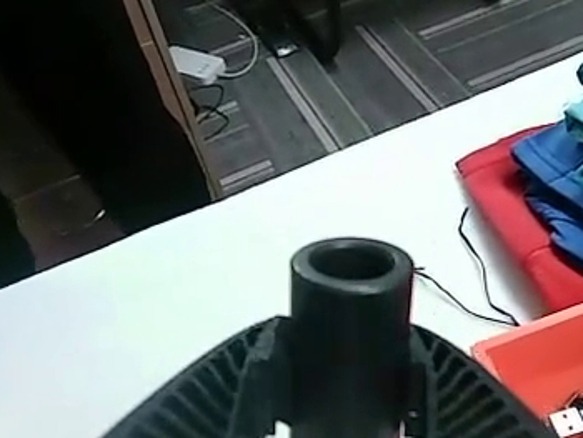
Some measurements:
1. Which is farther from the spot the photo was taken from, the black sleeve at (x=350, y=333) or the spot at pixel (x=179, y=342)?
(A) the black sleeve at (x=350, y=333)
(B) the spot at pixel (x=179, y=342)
(B) the spot at pixel (x=179, y=342)
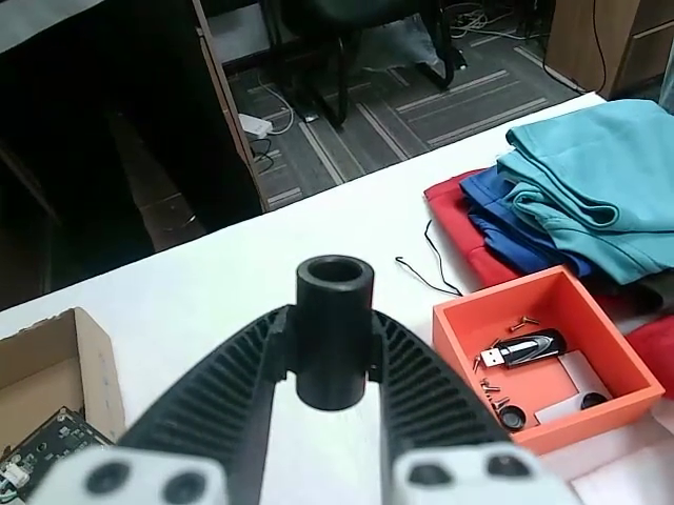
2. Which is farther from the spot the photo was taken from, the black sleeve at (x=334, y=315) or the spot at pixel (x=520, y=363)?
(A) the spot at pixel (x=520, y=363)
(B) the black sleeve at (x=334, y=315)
(A) the spot at pixel (x=520, y=363)
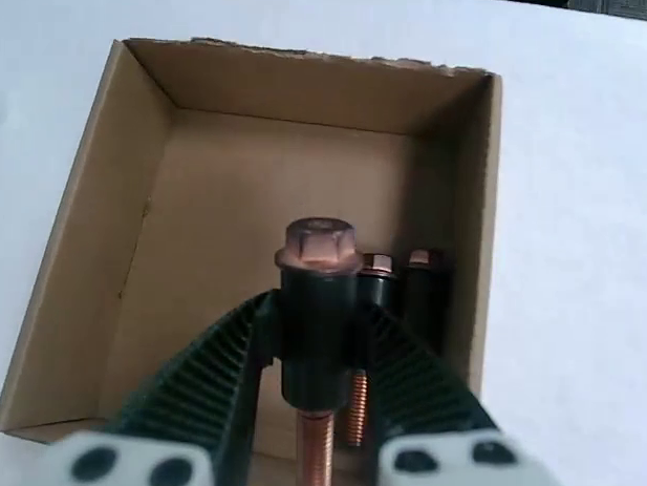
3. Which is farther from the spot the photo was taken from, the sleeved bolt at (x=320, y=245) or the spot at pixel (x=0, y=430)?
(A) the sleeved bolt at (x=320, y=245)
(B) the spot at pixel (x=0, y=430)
(B) the spot at pixel (x=0, y=430)
